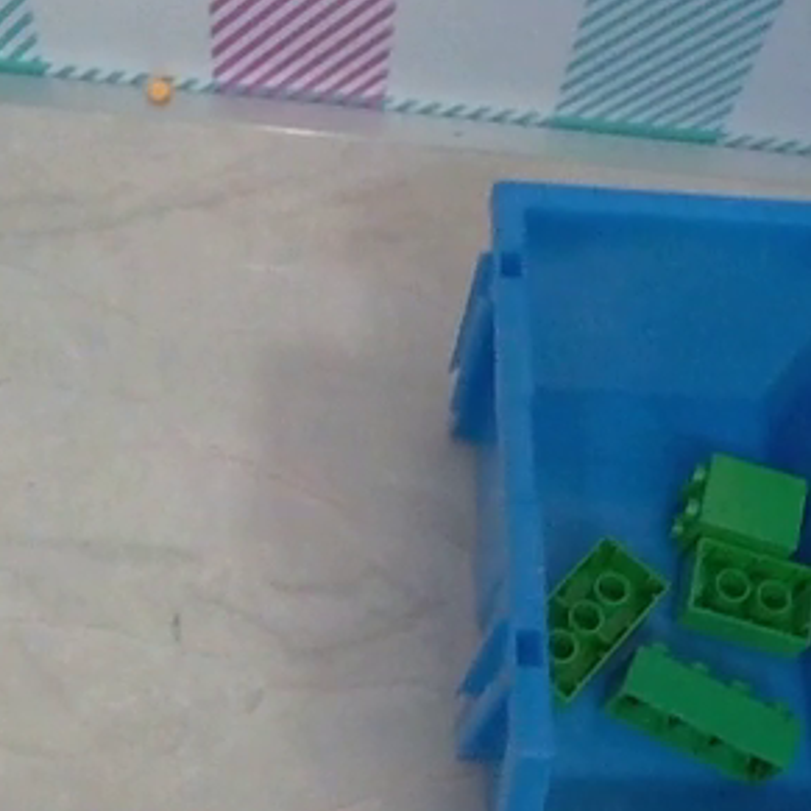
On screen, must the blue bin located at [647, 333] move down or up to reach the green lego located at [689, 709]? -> Down
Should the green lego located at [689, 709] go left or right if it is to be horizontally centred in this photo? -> Left
